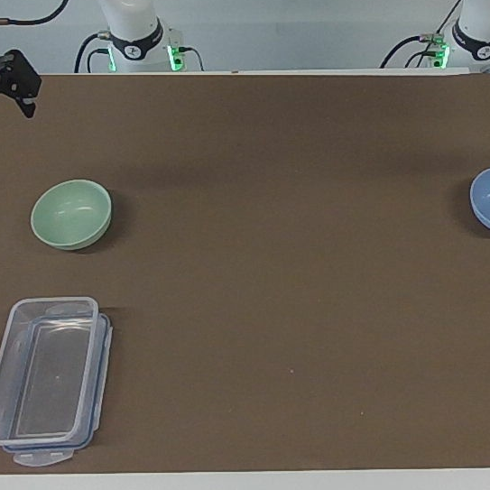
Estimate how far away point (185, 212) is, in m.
1.032
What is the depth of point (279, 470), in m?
0.783
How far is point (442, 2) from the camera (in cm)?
184.4
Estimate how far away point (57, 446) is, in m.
0.787
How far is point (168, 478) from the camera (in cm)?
77.5
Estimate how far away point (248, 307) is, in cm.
92.5
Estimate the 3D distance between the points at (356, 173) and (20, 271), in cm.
63.2
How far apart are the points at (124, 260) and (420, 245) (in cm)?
52.8
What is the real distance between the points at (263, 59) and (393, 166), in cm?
107.0
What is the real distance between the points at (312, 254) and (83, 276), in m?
0.397
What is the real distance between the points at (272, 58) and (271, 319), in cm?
130.9
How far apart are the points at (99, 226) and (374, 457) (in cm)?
59.7
